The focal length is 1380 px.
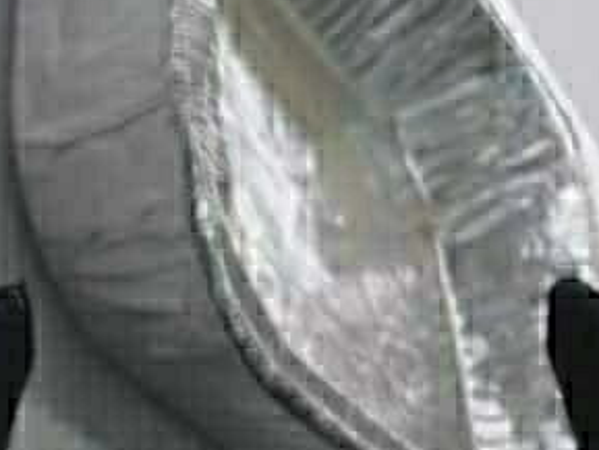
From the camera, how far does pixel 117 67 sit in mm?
263

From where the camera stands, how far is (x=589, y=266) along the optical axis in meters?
0.505

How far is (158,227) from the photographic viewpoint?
0.830ft

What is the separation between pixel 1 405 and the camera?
133 mm
